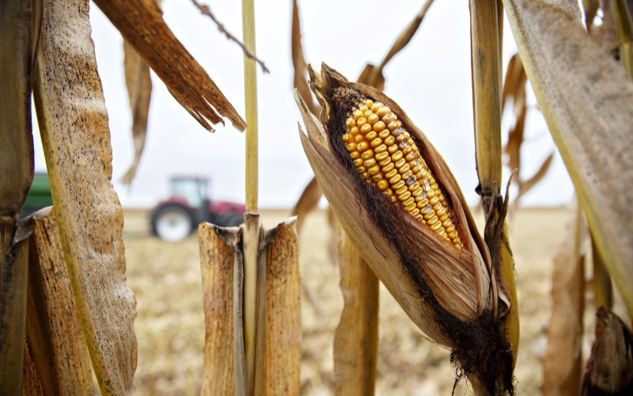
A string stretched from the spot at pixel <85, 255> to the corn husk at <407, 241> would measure 10 in.
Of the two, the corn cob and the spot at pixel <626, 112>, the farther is the corn cob.
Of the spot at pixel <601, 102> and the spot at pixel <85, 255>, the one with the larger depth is the spot at pixel <85, 255>.
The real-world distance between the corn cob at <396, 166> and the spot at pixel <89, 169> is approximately 9 in.
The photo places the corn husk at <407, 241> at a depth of 17 in.
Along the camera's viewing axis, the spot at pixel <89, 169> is 15 in out.
